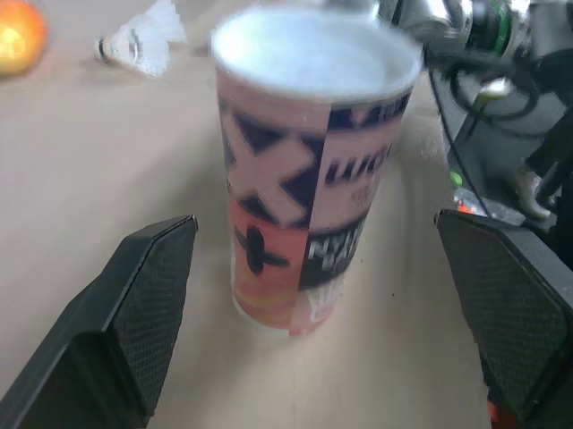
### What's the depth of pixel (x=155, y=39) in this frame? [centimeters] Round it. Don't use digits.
Thirty-nine centimetres

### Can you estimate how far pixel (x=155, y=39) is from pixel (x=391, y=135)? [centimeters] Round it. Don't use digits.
Thirty-eight centimetres

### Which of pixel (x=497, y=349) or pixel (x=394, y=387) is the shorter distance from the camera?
Pixel (x=497, y=349)

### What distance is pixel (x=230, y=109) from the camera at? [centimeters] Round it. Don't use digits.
Ten centimetres

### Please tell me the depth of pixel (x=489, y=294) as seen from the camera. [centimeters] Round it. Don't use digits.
Eight centimetres

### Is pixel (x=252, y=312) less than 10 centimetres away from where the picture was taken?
No

